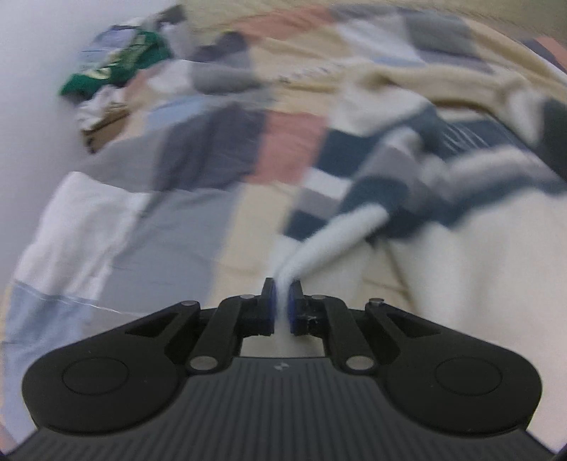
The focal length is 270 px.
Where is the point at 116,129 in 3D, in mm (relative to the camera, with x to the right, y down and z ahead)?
(-630, -355, 807)

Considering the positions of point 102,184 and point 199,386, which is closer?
point 199,386

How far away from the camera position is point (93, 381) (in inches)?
1.71

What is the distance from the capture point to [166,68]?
620mm

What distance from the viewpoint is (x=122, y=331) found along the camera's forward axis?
6.8 centimetres

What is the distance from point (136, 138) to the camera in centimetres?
36.9

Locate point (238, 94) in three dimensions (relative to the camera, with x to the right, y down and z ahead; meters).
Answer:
(-0.103, -0.282, 0.527)

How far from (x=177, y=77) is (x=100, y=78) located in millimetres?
468

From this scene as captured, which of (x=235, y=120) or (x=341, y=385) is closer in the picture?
(x=341, y=385)

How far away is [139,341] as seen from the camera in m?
0.063

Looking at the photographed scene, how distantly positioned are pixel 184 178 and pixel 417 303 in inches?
12.64

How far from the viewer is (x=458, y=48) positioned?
442 millimetres

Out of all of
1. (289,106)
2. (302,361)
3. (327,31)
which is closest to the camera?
(302,361)

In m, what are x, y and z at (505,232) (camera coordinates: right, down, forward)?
(0.201, 0.007, 0.185)

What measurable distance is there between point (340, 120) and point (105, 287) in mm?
383

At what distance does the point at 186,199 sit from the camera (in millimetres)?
339

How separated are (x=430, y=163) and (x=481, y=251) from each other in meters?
0.116

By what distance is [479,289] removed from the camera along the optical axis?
0.584 feet

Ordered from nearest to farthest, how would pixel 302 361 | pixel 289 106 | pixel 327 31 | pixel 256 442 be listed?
pixel 256 442
pixel 302 361
pixel 289 106
pixel 327 31

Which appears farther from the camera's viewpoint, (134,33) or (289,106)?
(134,33)

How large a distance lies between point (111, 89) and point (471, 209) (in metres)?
1.135

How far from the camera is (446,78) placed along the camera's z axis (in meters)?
0.327

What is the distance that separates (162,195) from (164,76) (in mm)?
496
